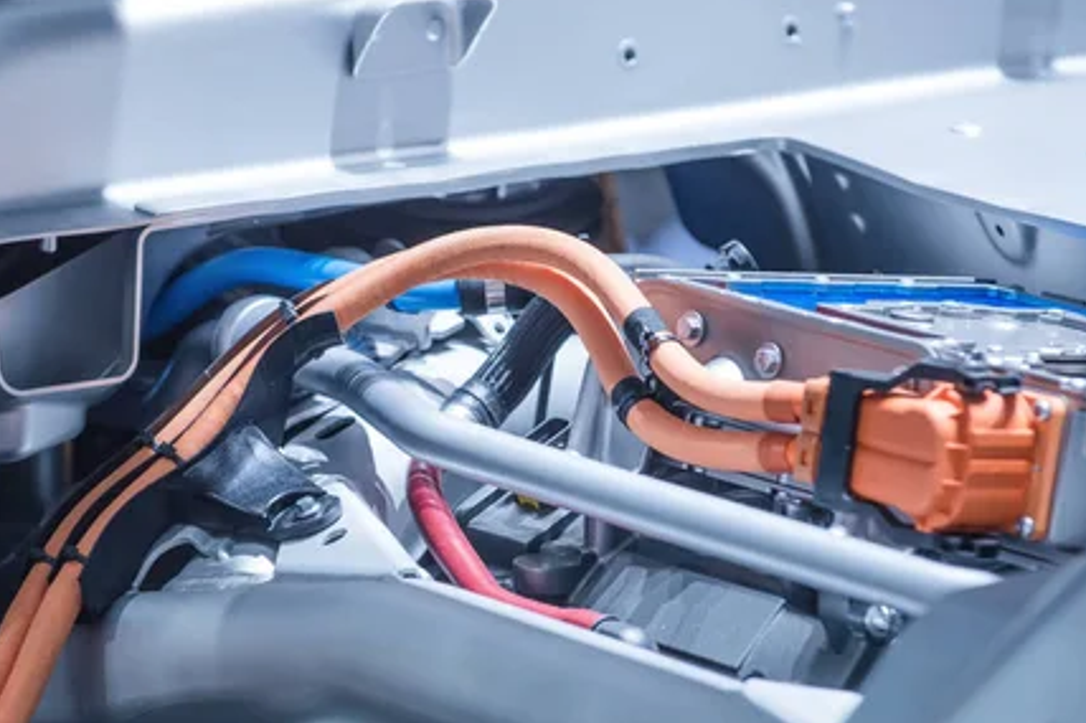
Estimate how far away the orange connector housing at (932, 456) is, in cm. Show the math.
Opposite edges: (800, 439), (1056, 471)
Actual size ≈ 21.2 cm
Size in the image = √((1056 - 800)² + (471 - 439)²) = 258 px
Focal length ≈ 2720 px
Distance from the camera = focal length · actual size / size in the image = 2720 · 21.2 / 258 = 223.5 cm
